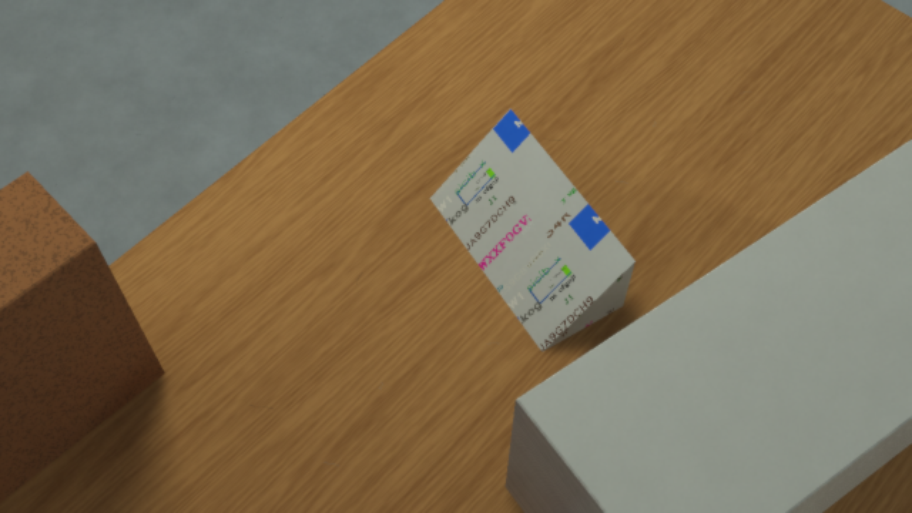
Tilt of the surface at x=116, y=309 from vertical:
0°
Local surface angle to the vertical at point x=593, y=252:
48°
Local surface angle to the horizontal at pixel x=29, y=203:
0°
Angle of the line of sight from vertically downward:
31°
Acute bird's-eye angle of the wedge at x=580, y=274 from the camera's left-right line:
58°
